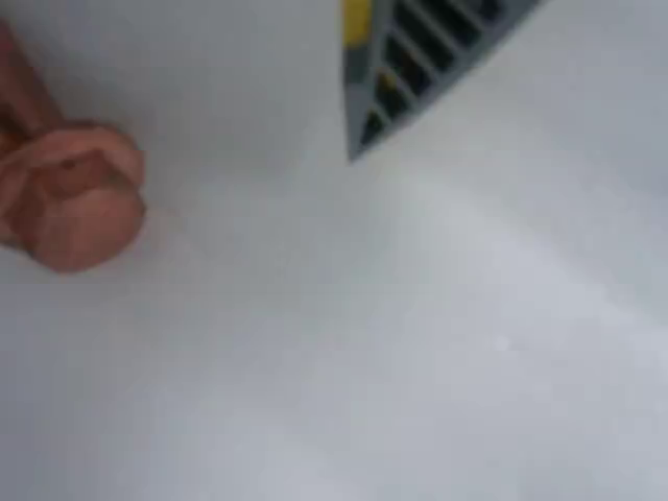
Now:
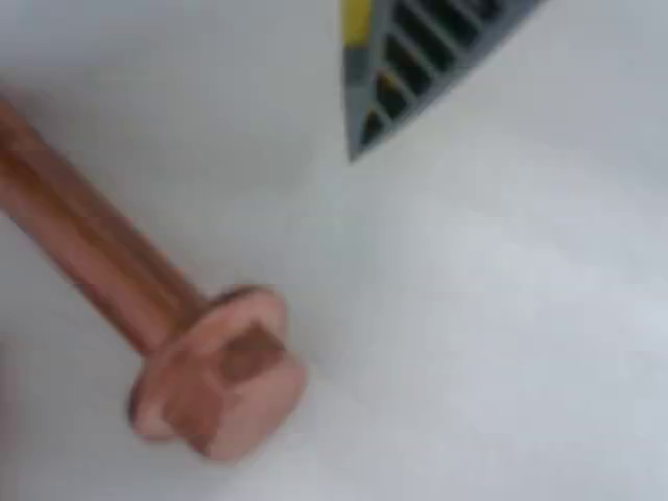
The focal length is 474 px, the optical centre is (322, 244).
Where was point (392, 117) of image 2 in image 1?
on the gripper
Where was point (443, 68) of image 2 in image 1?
on the gripper
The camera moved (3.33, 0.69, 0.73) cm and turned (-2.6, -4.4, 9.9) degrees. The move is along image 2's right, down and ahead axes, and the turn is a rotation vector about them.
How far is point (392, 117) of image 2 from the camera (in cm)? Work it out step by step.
In image 1: it moves with the camera, so can't triangulate
Depth by eye: about 8.2 cm
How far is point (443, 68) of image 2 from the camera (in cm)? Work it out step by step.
In image 1: it moves with the camera, so can't triangulate
Depth by eye: about 6.8 cm
